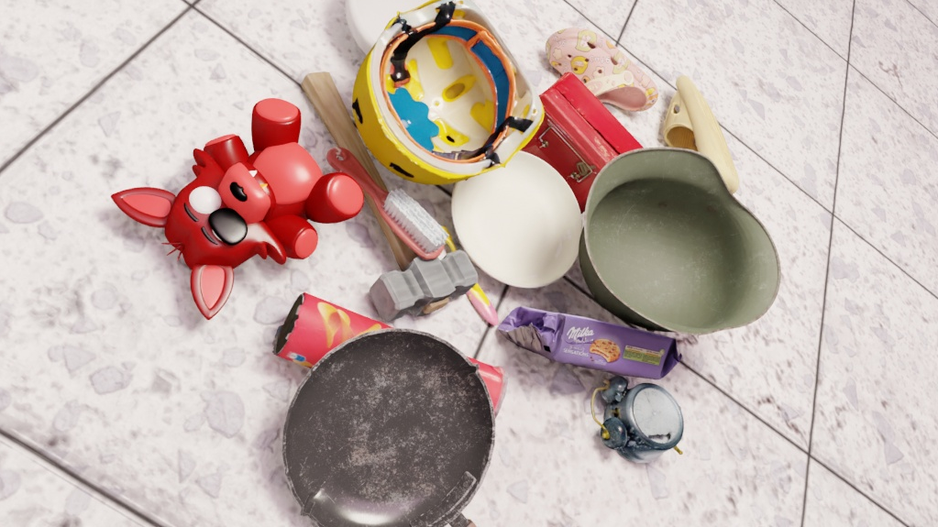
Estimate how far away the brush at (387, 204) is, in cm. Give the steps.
Opposite edges: (334, 148), (441, 254)
Physical span across the line of sight ≈ 16.6 cm
Apparent span = √((441 − 334)² + (254 − 148)²) = 151 px
Focal length ≈ 840 px
Depth = focal length × physical span / apparent span = 840 × 16.6 / 151 = 92.3 cm
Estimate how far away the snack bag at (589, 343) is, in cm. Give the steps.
Opposite edges: (500, 323), (679, 361)
Physical span across the line of sight ≈ 21.7 cm
Apparent span = √((679 − 500)² + (361 − 323)²) = 183 px
Depth = focal length × physical span / apparent span = 840 × 21.7 / 183 = 99.6 cm
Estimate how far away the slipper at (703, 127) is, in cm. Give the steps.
Opposite edges: (676, 80), (737, 190)
Physical span across the line of sight ≈ 19.7 cm
Apparent span = √((737 − 676)² + (190 − 80)²) = 126 px
Depth = focal length × physical span / apparent span = 840 × 19.7 / 126 = 131.3 cm
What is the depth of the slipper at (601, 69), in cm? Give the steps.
Opposite edges: (551, 35), (655, 102)
Physical span across the line of sight ≈ 18.8 cm
Apparent span = √((655 − 551)² + (102 − 35)²) = 124 px
Depth = focal length × physical span / apparent span = 840 × 18.8 / 124 = 127.4 cm
